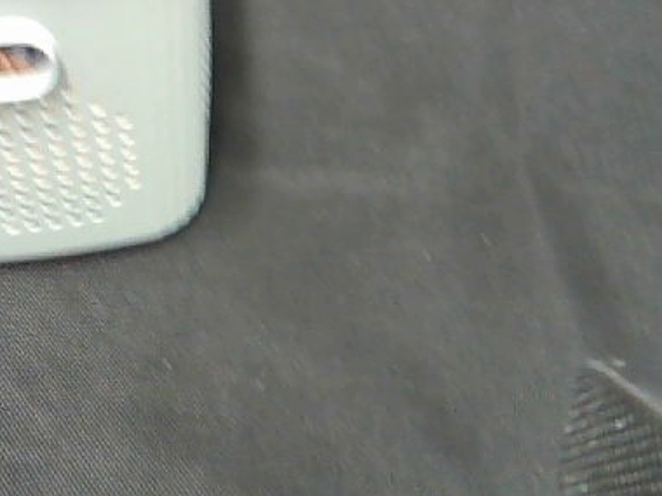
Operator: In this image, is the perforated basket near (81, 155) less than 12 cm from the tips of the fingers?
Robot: No
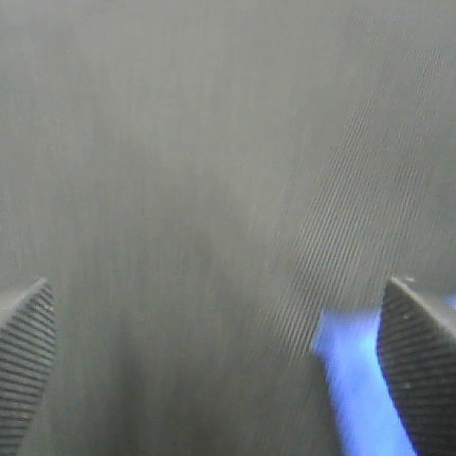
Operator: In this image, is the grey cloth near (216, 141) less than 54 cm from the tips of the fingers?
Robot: Yes
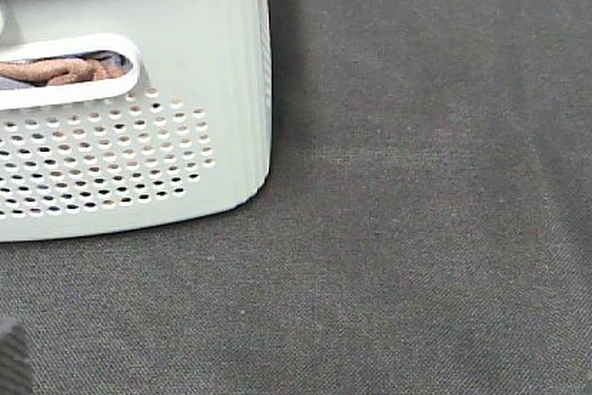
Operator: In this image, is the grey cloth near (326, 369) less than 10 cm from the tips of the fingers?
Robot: No
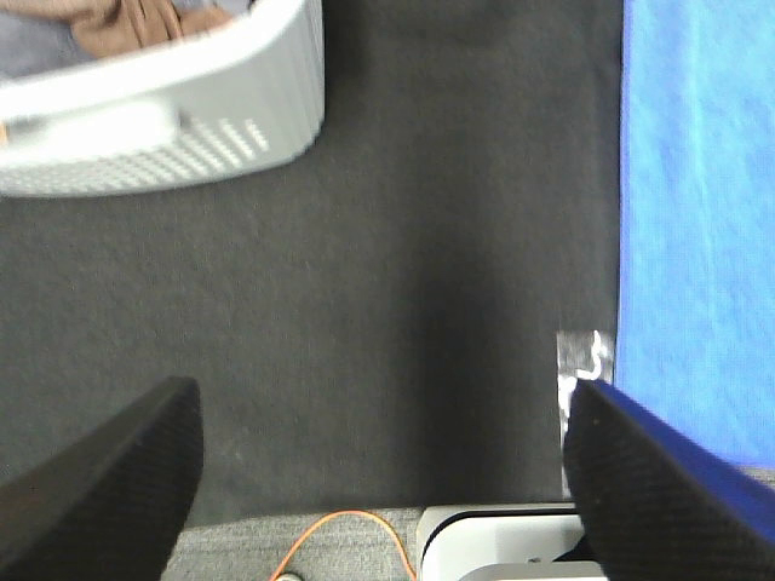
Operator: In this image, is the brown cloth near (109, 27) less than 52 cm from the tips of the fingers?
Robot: Yes
